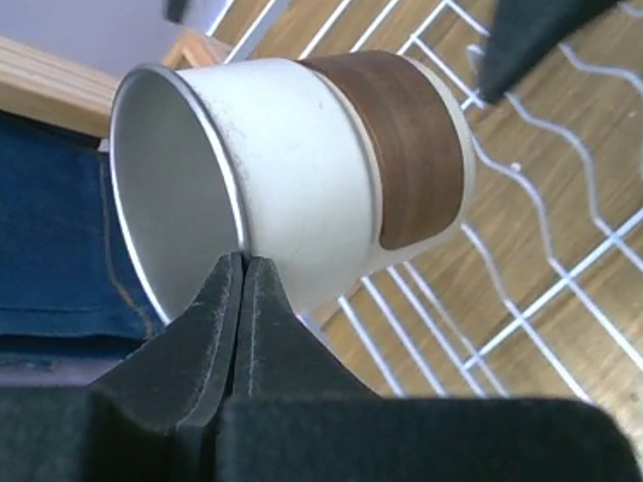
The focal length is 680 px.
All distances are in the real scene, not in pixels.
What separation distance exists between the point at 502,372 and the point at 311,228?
10.14 inches

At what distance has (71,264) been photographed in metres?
0.306

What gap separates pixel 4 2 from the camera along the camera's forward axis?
46.6 centimetres

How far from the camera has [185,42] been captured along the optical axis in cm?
50.4

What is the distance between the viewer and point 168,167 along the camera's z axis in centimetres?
18.4

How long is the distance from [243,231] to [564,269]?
0.265m

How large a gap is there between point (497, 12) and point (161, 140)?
10.2 centimetres

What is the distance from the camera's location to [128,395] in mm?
76

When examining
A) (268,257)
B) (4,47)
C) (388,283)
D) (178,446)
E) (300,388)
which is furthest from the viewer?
(388,283)

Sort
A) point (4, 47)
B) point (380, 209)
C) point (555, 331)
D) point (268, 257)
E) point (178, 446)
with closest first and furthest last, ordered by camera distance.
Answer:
point (178, 446), point (268, 257), point (380, 209), point (4, 47), point (555, 331)

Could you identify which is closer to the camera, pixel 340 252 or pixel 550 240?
pixel 340 252

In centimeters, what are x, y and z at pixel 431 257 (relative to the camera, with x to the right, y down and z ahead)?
(6.6, 0.9, 41.2)

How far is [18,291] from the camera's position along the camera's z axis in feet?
0.871

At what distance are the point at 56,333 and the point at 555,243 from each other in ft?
0.838

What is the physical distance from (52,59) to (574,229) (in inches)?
11.57

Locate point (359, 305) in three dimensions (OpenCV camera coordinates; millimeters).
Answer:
(24, 41, 441)

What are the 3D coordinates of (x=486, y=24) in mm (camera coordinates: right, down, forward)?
(101, -132, 408)

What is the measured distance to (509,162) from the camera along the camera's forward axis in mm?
390

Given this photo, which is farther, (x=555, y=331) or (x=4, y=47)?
(x=555, y=331)

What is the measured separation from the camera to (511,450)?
1.33 inches

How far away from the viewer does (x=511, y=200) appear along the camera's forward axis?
0.387 metres

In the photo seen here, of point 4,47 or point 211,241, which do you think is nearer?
point 211,241

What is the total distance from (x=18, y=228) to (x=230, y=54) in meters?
0.280
